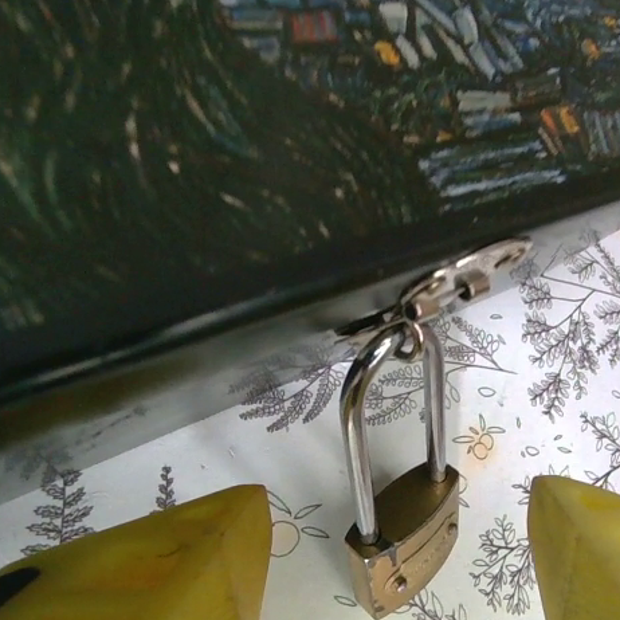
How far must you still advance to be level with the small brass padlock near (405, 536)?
0.3in
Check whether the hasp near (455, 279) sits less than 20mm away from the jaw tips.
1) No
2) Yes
1
